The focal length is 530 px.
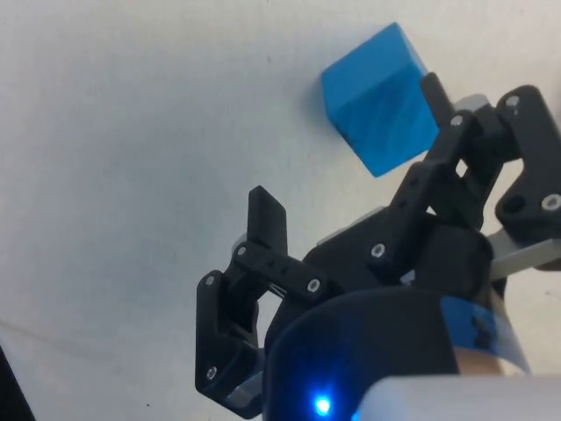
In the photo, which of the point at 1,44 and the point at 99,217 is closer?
the point at 1,44

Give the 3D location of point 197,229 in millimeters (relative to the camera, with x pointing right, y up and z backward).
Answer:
(-60, -14, -388)

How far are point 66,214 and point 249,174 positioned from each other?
136mm

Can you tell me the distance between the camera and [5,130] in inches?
13.31

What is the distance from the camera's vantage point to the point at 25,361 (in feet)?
1.628

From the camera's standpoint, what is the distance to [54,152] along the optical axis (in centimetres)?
34.8

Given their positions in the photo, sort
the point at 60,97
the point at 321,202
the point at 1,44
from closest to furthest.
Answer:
the point at 1,44 → the point at 60,97 → the point at 321,202

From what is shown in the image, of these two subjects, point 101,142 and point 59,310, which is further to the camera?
point 59,310

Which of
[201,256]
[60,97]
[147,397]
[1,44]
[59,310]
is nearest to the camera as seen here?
[1,44]

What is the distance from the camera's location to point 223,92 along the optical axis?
318 mm

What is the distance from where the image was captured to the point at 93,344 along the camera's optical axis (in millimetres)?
477

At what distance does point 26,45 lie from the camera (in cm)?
30.3

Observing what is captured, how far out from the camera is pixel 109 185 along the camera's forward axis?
1.193 feet

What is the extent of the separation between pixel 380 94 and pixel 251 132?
0.326 ft

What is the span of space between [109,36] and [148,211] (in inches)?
4.91

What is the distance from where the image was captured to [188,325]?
0.459m

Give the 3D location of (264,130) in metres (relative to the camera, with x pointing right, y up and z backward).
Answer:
(-0.010, 0.050, -0.333)

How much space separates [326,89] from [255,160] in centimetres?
7.8

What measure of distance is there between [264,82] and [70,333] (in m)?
0.296

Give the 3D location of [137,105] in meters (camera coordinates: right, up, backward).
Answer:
(-0.086, 0.063, -0.324)

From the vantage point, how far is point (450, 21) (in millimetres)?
289

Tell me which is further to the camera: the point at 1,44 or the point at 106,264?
the point at 106,264

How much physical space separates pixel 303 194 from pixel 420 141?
0.361 ft
